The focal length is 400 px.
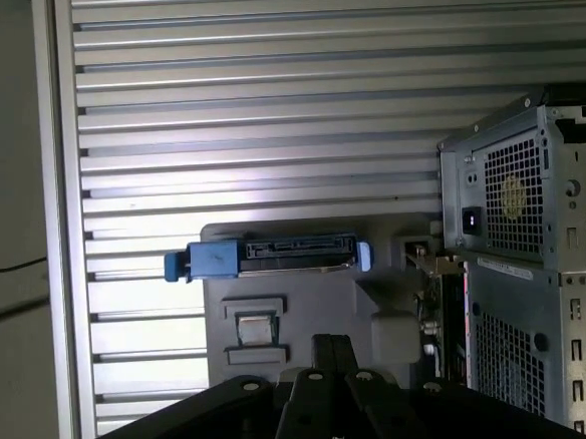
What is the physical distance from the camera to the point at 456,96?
37.7 cm

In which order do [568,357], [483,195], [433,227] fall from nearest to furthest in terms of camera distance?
[568,357] → [483,195] → [433,227]

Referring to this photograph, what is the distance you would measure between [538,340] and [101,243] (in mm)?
366

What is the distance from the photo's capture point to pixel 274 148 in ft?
1.25

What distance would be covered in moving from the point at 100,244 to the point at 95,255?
0.039ft

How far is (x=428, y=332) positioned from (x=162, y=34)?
0.36 metres

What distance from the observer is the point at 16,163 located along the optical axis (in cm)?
117.8

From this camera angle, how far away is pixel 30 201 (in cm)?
117.6

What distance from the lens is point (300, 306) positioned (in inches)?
14.65

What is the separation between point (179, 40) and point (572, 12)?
38.1cm

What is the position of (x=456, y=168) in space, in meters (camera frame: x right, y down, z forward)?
(0.152, -0.047, 0.364)

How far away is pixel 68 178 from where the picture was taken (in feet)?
1.26

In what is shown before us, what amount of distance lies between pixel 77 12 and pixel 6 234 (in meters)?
1.04

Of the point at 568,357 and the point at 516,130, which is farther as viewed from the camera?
the point at 516,130

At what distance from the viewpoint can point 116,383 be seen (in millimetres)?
383

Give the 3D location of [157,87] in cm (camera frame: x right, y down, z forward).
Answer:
(-13.0, -12.6, 38.3)

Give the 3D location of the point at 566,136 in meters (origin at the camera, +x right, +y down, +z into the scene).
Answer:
(0.147, -0.045, 0.208)

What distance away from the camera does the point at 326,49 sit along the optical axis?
1.248 feet

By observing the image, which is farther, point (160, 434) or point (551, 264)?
point (551, 264)

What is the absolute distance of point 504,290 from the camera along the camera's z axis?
10.36 inches

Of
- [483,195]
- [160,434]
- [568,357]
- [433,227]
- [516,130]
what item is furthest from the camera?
[433,227]

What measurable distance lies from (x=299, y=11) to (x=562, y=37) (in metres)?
0.26
